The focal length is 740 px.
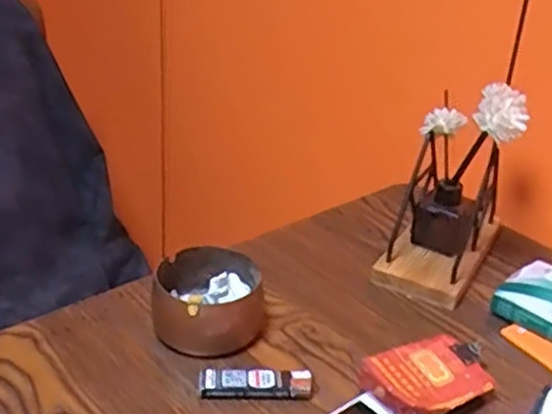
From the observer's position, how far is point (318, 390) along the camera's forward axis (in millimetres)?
539

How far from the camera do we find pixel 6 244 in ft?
3.416

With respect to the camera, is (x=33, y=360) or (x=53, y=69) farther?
(x=53, y=69)

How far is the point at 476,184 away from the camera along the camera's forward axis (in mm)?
683

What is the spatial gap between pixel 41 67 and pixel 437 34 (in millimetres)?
1009

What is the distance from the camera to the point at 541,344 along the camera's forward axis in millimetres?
601

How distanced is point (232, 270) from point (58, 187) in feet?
1.780

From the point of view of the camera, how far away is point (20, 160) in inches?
40.32

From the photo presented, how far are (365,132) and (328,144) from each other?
104 millimetres

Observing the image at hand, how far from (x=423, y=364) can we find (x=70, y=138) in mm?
710

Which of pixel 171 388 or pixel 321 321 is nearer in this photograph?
pixel 171 388

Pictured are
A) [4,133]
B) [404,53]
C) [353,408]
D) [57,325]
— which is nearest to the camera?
[353,408]

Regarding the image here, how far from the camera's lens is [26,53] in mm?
1071

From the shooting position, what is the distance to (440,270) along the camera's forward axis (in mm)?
675

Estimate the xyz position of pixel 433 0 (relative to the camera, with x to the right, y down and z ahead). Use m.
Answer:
(0.364, -0.477, 1.705)

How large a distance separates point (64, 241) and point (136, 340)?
0.530 meters

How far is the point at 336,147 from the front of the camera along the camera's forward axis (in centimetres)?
190.1

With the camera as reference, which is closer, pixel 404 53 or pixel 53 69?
pixel 53 69

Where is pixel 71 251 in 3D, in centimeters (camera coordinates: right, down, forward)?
(-29.5, 6.4, 106.4)

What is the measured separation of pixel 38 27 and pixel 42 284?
1.270 feet

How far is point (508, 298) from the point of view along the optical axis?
2.054 feet

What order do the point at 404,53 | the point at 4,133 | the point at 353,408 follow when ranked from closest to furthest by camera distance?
the point at 353,408
the point at 4,133
the point at 404,53

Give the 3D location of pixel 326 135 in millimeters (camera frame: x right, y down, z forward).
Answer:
(125, -180, 1843)
